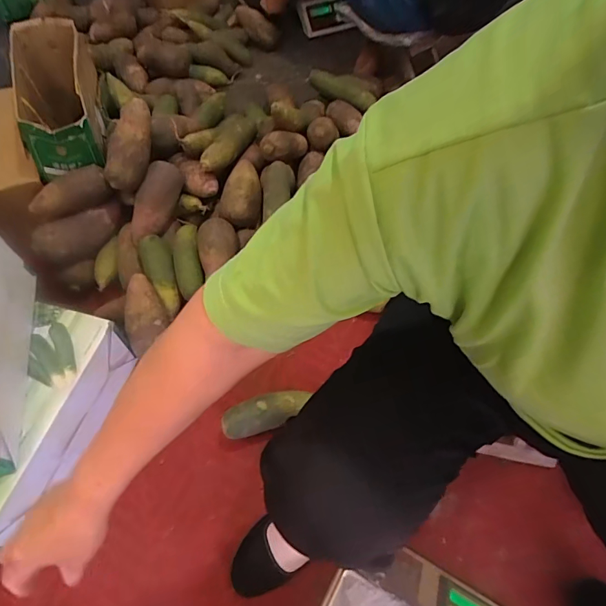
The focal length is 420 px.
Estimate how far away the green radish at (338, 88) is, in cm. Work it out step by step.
Edges: (309, 74), (376, 100)
Physical size ≈ 18.9 cm
Size in pixels = √((376 − 309)² + (100 − 74)²) = 72 px
Depth = focal length × physical size / size in pixels = 420 × 18.9 / 72 = 110.2 cm
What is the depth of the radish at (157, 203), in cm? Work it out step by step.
Edges: (162, 160), (135, 245)
Physical size ≈ 17.8 cm
Size in pixels = √((162 − 135)² + (245 − 160)²) = 89 px
Depth = focal length × physical size / size in pixels = 420 × 17.8 / 89 = 84.0 cm
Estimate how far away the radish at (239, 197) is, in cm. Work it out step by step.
Edges: (240, 159), (240, 228)
Physical size ≈ 14.8 cm
Size in pixels = 228 − 159 = 69 px
Depth = focal length × physical size / size in pixels = 420 × 14.8 / 69 = 90.1 cm
